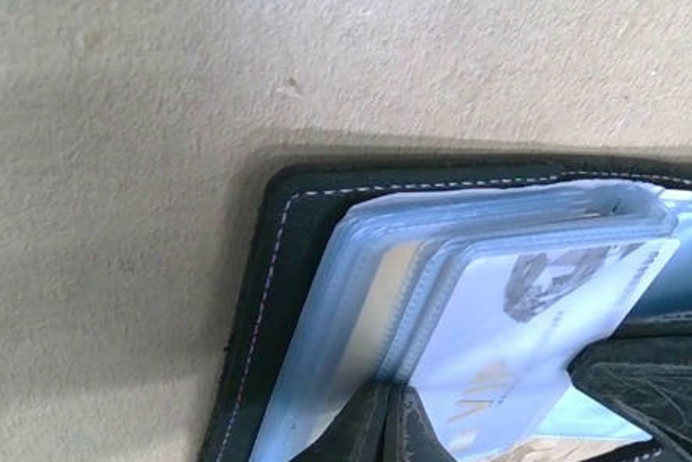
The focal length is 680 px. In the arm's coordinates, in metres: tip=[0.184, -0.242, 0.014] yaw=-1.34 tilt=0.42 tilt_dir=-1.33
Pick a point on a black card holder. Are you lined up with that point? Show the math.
Black card holder: at (312, 191)
Where the gripper would land: (366, 352)
Gap right in the image ~ -0.009 m
Gap up in the image ~ 0.057 m
Image right, in the arm's axes = (cos(yaw), sin(yaw)) = (cos(-1.34), sin(-1.34)) = (0.229, -0.973)
Image up, in the arm's axes = (-sin(yaw), cos(yaw)) = (0.973, 0.229)
Move = gap right * image right + gap up * image up = -0.009 * (0.229, -0.973) + 0.057 * (0.973, 0.229) = (0.053, 0.022) m
Target = tip + move = (0.184, -0.242) + (0.053, 0.022) = (0.237, -0.220) m
Length of the move = sqrt(0.053**2 + 0.022**2) = 0.057 m
Lined up (within 0.02 m)? 0.057 >= 0.02, so no
